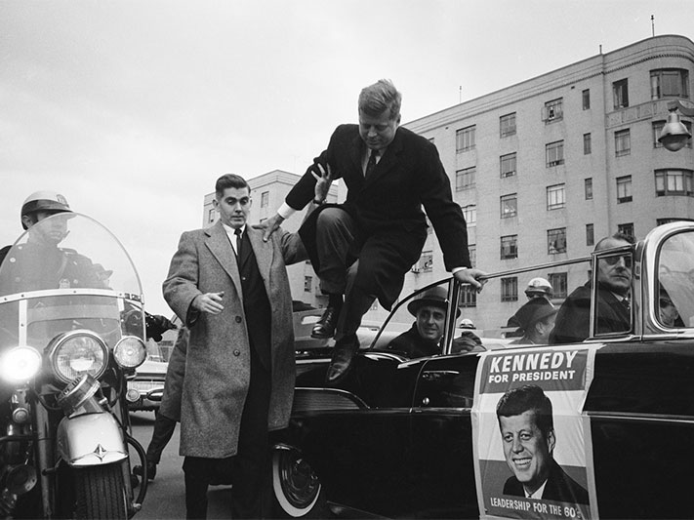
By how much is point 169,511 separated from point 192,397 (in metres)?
2.04

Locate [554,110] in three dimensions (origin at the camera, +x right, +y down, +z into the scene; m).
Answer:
(11.20, -8.04, 34.61)

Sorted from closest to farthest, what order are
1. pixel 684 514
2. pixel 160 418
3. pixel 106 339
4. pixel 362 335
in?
pixel 684 514 < pixel 106 339 < pixel 362 335 < pixel 160 418

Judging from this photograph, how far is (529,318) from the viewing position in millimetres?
3189

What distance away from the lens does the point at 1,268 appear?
3.66 metres

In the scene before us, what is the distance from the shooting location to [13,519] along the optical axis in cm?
343

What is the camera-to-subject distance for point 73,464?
9.54ft

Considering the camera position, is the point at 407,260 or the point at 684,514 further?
the point at 407,260

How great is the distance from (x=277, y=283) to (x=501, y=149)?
114ft

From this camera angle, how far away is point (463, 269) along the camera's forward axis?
12.0 ft

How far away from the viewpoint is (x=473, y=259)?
3661 centimetres

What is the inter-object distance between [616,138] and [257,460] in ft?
108

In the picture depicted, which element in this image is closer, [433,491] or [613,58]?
[433,491]

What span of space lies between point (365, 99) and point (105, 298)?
6.27 ft

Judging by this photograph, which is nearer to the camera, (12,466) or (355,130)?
(12,466)

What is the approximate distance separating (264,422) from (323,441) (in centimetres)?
38

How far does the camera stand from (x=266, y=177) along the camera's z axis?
13.9 m

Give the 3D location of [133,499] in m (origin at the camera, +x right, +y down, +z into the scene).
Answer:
(-1.06, 1.19, 3.21)

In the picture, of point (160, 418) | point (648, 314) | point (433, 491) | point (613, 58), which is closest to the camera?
point (648, 314)

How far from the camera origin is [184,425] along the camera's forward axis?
375 cm

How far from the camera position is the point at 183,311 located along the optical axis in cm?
366

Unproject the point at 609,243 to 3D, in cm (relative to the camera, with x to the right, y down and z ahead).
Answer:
(125, -8, 305)

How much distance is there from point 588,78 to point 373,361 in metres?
33.5
